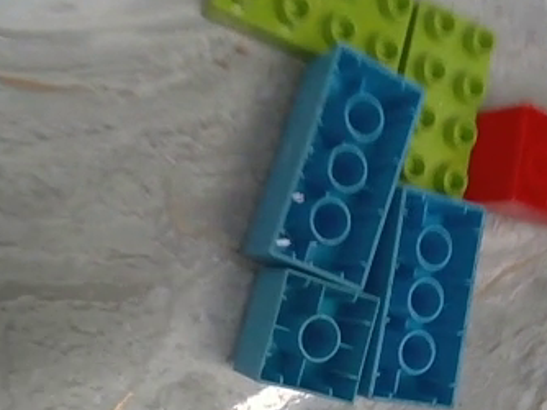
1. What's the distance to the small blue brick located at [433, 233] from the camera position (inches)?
The camera sees the small blue brick located at [433, 233] at a depth of 7.8 inches.
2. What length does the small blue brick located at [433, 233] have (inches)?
In the real world, the longest dimension of the small blue brick located at [433, 233] is about 2.4 inches.
